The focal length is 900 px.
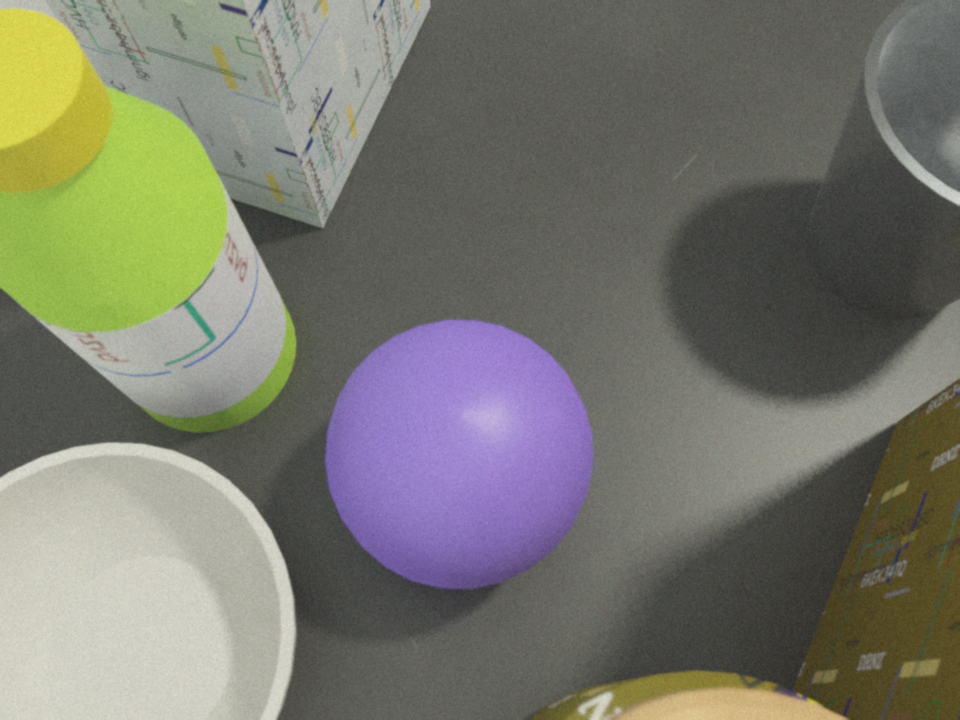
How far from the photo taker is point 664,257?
11.12 inches

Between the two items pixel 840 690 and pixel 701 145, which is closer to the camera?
pixel 840 690

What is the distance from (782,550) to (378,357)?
0.126 meters

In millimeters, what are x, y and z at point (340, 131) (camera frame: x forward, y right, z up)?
(274, -43, 70)

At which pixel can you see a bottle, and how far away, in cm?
[130, 239], 17.6 cm

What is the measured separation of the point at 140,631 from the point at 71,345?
0.271 feet

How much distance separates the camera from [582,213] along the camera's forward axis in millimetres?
288

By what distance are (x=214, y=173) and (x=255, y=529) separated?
3.29 inches

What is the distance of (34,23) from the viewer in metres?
0.158

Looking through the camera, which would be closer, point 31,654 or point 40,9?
point 31,654

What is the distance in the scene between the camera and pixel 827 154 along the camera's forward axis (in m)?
0.295

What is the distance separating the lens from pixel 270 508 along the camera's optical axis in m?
0.255

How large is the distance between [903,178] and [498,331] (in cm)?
10.1

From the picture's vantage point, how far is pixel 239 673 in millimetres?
233

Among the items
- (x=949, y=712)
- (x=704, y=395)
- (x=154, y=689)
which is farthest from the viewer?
(x=704, y=395)

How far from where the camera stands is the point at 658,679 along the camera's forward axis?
0.463 ft

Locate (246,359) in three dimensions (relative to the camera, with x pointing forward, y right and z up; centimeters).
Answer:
(23.6, -6.2, 0.0)

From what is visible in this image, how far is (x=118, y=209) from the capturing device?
172mm
